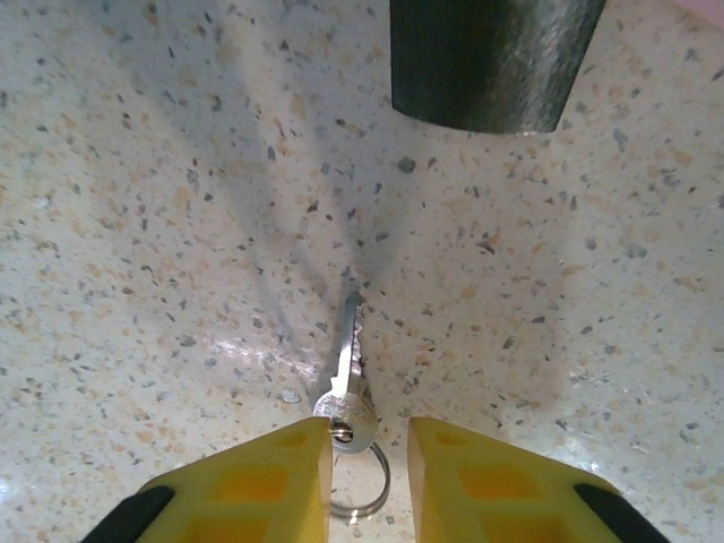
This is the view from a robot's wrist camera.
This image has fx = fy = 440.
depth to the padlock at pixel (493, 62)	70 mm
the key at pixel (343, 379) depth estimate	107 mm
which farther the point at (369, 328) or the point at (19, 395)	The point at (19, 395)
measured depth of the point at (407, 303)	101 mm
the speckled table at pixel (136, 204) distance to camera	110 mm
